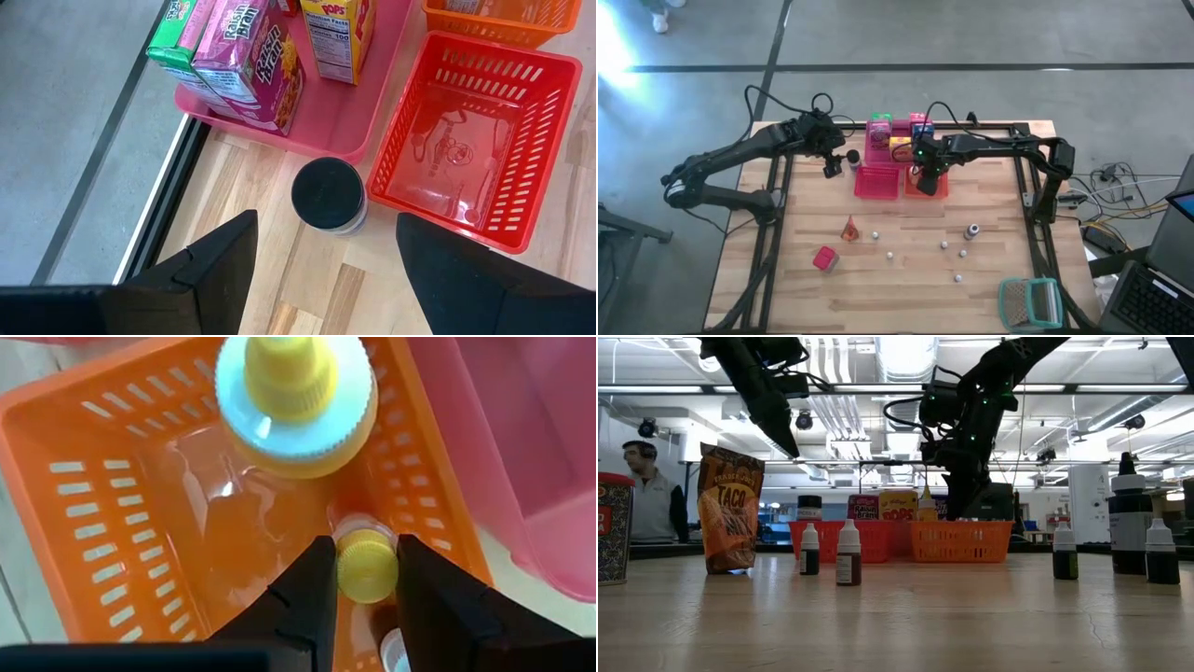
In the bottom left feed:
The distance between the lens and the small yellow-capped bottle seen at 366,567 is 98 millimeters.
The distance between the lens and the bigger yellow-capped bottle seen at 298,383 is 62 millimeters.
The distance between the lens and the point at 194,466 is 170 millimeters.
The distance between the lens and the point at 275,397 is 65 millimeters.
